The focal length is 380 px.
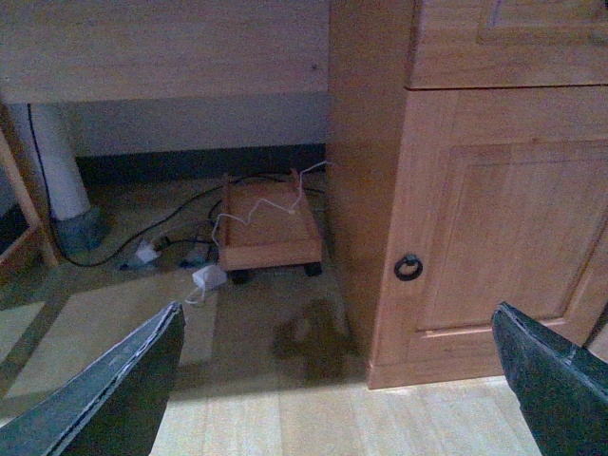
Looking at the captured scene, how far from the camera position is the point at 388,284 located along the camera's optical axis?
54.1 cm

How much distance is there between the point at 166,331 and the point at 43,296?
3.518 ft

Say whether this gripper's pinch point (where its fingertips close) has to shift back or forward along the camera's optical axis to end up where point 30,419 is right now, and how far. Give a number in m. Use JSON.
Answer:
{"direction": "back", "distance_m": 0.038}

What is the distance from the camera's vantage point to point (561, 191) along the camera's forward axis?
0.483 meters

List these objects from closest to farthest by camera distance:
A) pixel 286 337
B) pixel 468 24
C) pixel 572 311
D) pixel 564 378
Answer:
pixel 564 378
pixel 468 24
pixel 572 311
pixel 286 337

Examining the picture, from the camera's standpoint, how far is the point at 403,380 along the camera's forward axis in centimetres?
66.9

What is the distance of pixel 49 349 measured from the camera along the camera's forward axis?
2.595 feet

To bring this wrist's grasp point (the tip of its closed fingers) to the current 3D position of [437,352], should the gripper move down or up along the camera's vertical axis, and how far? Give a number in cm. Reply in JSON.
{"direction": "down", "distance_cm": 18.0}

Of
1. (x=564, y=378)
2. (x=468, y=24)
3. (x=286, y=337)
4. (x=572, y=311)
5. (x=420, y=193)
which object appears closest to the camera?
(x=564, y=378)

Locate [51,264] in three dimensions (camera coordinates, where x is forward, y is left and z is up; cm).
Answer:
(106.1, 71.5, -9.1)

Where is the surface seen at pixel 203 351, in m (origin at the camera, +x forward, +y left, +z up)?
(0.786, 0.209, -0.249)

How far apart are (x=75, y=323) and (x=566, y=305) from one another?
3.231ft

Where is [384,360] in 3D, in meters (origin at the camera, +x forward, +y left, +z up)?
(0.636, -0.135, -0.216)

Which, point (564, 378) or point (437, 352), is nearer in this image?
point (564, 378)

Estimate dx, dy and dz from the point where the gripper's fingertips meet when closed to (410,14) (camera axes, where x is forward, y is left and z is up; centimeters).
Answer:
(27.7, -9.9, 24.2)

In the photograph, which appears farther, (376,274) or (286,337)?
(286,337)

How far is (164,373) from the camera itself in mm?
89

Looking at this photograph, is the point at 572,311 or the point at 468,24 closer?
the point at 468,24

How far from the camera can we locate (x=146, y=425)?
3.23 inches

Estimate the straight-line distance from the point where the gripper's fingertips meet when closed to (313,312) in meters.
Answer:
0.789

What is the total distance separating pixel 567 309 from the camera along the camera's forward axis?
603mm

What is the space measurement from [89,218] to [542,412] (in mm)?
1258

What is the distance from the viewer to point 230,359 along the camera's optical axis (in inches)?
30.20

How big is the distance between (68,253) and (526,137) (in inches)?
47.39

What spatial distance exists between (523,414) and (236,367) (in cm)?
72.3

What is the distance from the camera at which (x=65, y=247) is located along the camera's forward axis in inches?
44.13

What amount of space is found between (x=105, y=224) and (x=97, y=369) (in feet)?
4.506
